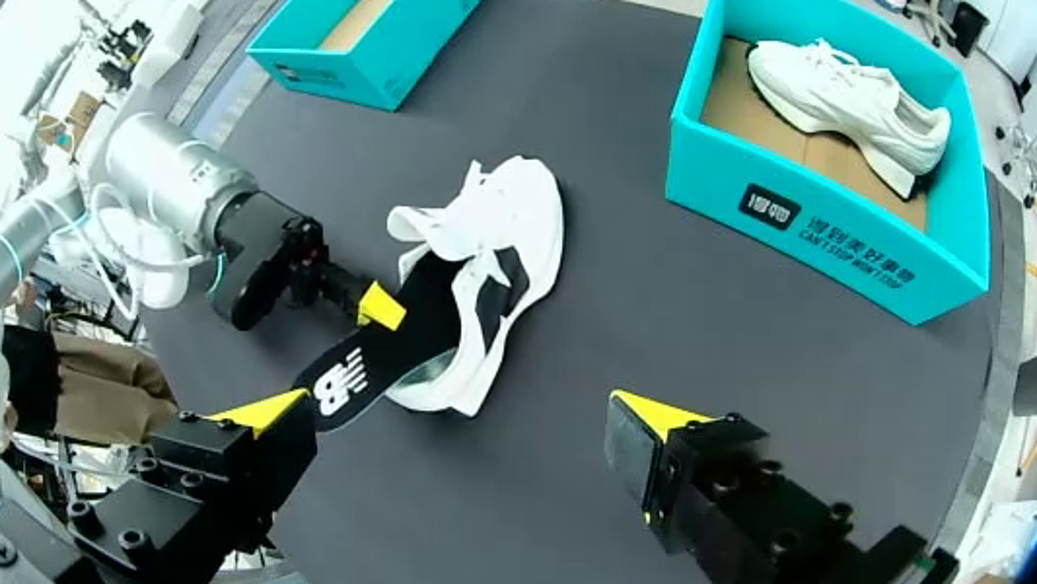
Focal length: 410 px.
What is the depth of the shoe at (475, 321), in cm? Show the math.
Actual size ≈ 25.4 cm
Endpoints: (475, 164), (475, 413)
Size in the image = 413 - 164 = 249 px
Depth = focal length * actual size / size in the image = 410 * 25.4 / 249 = 41.8 cm
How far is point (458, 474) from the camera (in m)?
0.390
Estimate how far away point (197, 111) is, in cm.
108.5
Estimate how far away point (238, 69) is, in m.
1.126
